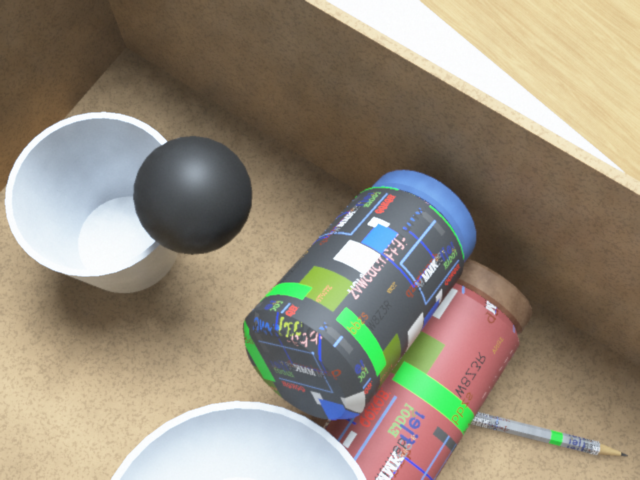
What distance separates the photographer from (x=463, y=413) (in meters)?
0.412

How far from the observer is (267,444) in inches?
15.66

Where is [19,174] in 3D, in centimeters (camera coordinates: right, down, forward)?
(-15.7, -3.4, 42.8)

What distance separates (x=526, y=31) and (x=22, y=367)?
1.033 metres

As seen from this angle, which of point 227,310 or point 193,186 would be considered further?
point 227,310

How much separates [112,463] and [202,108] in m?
0.225

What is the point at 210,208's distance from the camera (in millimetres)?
371

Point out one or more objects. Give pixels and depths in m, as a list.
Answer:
- cup [87, 202]: 0.494 m

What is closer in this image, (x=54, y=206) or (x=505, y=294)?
(x=505, y=294)

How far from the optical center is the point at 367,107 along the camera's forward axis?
41.3 centimetres

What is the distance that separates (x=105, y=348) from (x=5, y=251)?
88 millimetres

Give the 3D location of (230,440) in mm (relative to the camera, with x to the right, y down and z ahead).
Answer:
(-43, 97, 396)

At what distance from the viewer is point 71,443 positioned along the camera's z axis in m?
0.462

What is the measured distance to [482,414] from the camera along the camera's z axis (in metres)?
0.465

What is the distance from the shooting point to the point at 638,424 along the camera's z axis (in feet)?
1.542

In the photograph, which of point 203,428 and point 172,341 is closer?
point 203,428

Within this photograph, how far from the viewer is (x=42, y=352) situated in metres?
0.478

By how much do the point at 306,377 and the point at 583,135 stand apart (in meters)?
0.985
